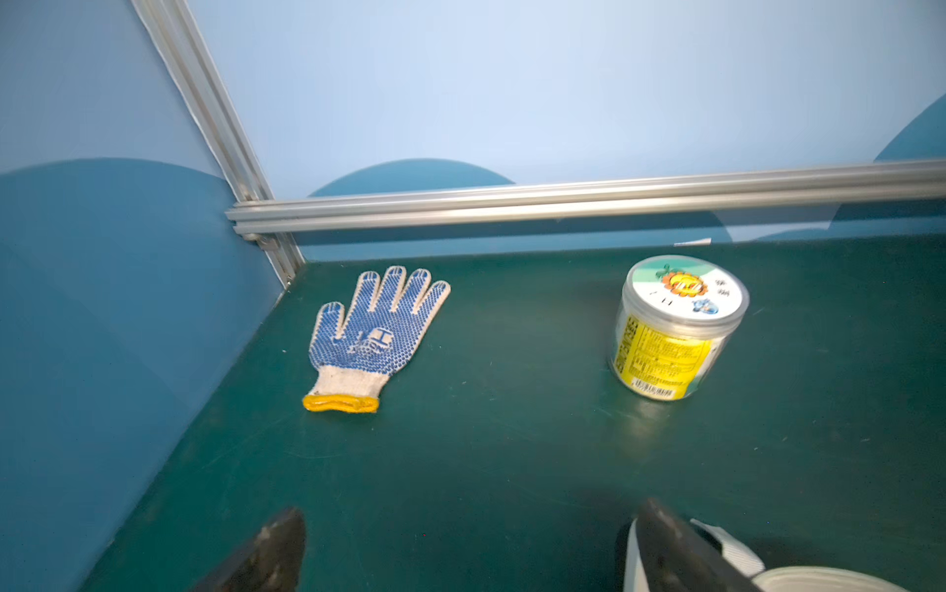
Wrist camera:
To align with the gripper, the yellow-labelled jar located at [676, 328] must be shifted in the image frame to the left.
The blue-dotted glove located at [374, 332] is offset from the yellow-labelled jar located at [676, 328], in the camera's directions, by 23.9 cm to the left, 0.9 cm down and 12.7 cm forward.
